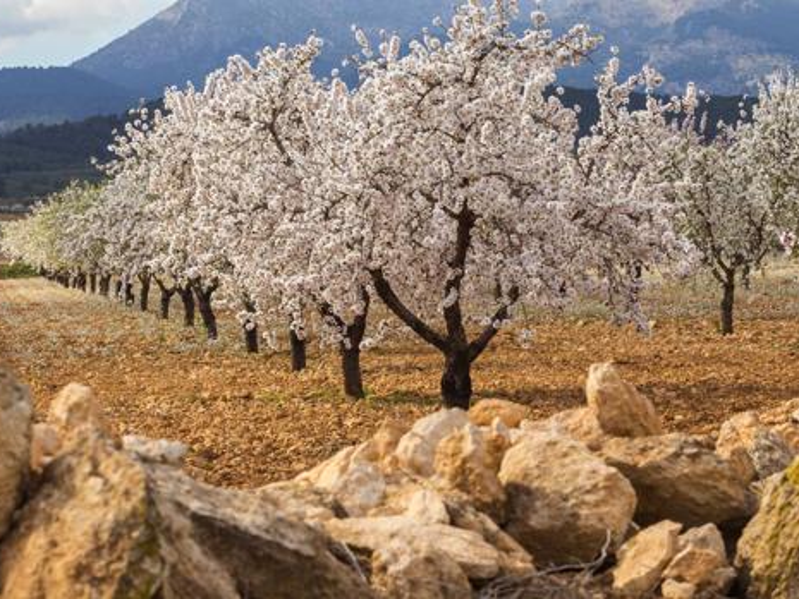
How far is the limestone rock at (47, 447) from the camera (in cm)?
628.1
